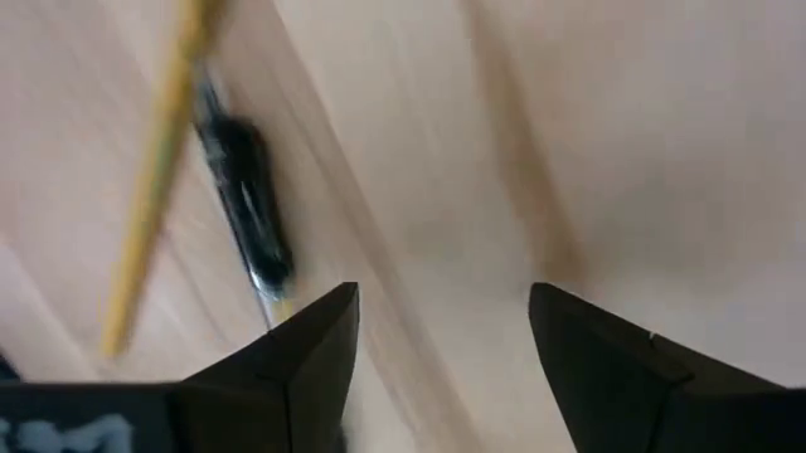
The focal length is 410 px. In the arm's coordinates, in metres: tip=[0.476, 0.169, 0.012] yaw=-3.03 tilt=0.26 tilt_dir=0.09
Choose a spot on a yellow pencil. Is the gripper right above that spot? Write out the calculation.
Yellow pencil: at (139, 246)
Where the gripper would land: (449, 282)
Error right in the image ≈ -0.104 m
Error up in the image ≈ 0.002 m
Image right, in the arm's axes = (cos(yaw), sin(yaw)) = (cos(-3.03), sin(-3.03)) = (-0.994, -0.111)
Image up, in the arm's axes = (-sin(yaw), cos(yaw)) = (0.111, -0.994)
Move = error right · image right + error up · image up = -0.104 · (-0.994, -0.111) + 0.002 · (0.111, -0.994) = (0.104, 0.010) m
Target = tip + move = (0.476, 0.169) + (0.104, 0.010) = (0.580, 0.179) m
Distance to move = √(0.104² + 0.010²) = 0.104 m
Lined up (within 0.02 m)? 0.104 ≥ 0.02, so no
